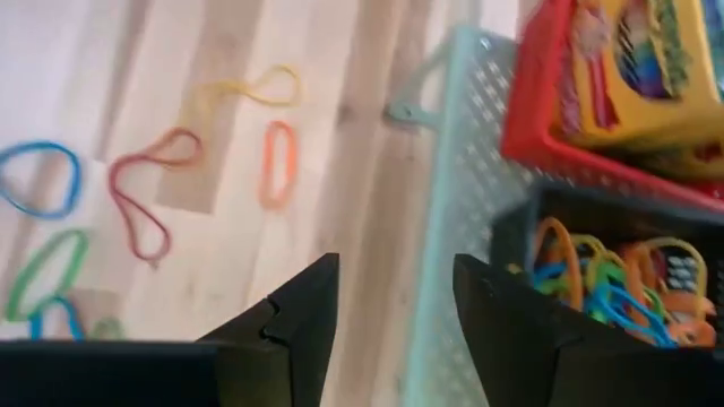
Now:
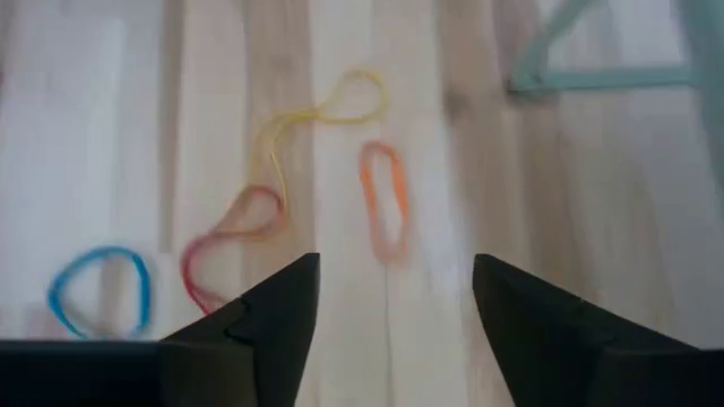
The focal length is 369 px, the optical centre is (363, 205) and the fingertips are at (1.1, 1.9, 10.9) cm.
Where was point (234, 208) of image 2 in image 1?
[162, 141]
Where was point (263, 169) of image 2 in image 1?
[192, 118]
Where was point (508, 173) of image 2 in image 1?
[368, 170]
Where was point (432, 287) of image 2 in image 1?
[295, 232]
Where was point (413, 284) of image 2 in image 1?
[282, 227]
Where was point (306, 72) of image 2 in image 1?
[245, 55]
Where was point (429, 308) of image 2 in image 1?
[288, 244]
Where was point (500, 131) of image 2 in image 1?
[371, 141]
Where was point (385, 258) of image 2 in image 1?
[266, 204]
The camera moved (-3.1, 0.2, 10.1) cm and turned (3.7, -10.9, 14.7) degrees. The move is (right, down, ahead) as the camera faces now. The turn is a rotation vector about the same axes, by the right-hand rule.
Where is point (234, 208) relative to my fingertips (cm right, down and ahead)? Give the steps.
In image 1: (162, 141)
Lens distortion: small
Without the rotation = (162, 141) rotated by (-3.7, 10.9, -14.7) degrees = (240, 209)
Parallax in x = 240 - 234 = 6 px, too small to triangulate
Depth ≈ 23.5 cm
Right of the camera = (x - centre x) * depth / focal length = (234 - 363) * 23.5 / 369 = -8.2 cm
Down from the camera = (y - centre y) * depth / focal length = (208 - 205) * 23.5 / 369 = 0.2 cm
From the fingertips = (right, down, depth) - fingertips = (-8.2, 0.2, 23.5) - (1.1, 1.9, 10.9) = (-9.3, -1.7, 12.6) cm
Would closing now pinch that exact spot? no
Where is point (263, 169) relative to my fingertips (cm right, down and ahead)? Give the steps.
In image 1: (192, 118)
Lens distortion: small
Without the rotation = (192, 118) rotated by (-3.7, 10.9, -14.7) degrees = (260, 182)
Parallax in y = 182 - 169 = 13 px
Pixels from centre = 182 - 205 = -23 px
Depth = (focal length * move down - pixels from centre * move ahead) / parallax = (369 * 0.2 - (-23) * 10.1) / 13 = (73.8 - (-232.3)) / 13 = 306.1 / 13 = 23.5 cm
Right of the camera = (x - centre x) * depth / focal length = (263 - 363) * 23.5 / 369 = -6.4 cm
Down from the camera = (y - centre y) * depth / focal length = (169 - 205) * 23.5 / 369 = -2.3 cm
From the fingertips = (right, down, depth) - fingertips = (-6.4, -2.3, 23.5) - (1.1, 1.9, 10.9) = (-7.5, -4.2, 12.6) cm
Would closing now pinch that exact spot? no
